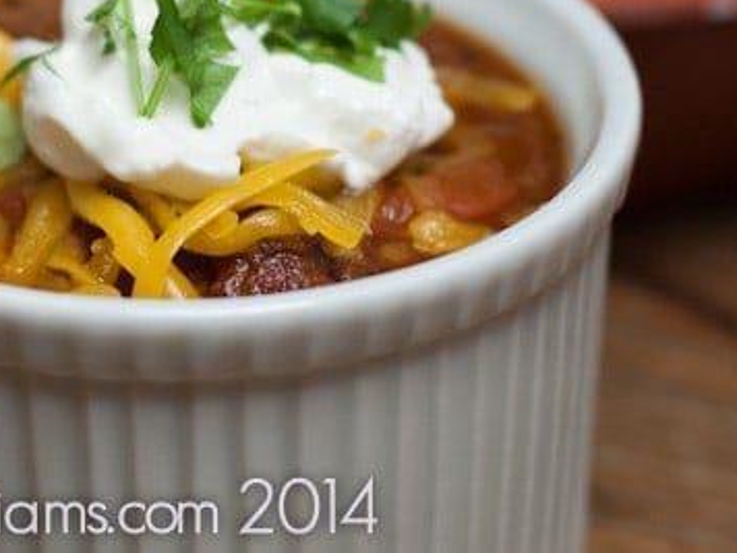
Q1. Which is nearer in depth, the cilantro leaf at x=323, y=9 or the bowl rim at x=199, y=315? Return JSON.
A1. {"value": "bowl rim"}

